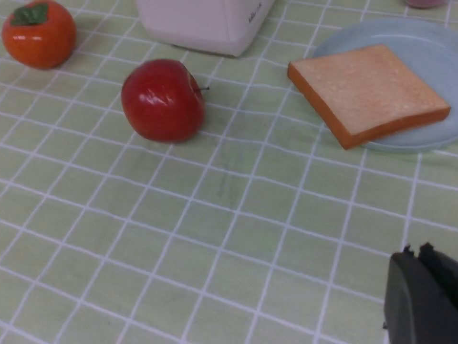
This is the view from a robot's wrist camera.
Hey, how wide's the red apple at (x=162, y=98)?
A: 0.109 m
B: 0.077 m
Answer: B
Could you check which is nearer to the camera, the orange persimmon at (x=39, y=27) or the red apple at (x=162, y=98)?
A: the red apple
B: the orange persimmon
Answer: A
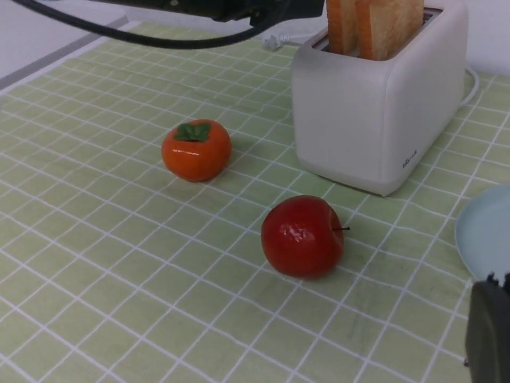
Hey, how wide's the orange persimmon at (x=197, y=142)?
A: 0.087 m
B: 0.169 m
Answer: A
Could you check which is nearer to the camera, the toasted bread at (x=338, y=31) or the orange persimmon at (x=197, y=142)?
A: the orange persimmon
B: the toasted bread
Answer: B
